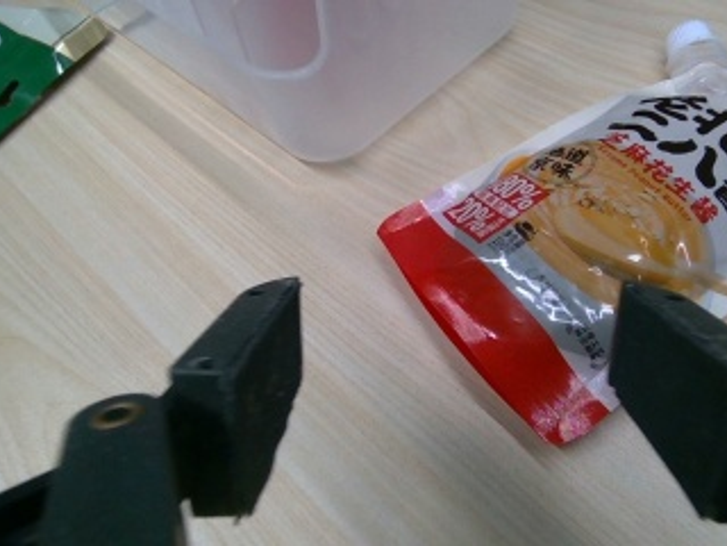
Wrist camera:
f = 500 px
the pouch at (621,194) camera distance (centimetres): 15.2
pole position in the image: pole not visible
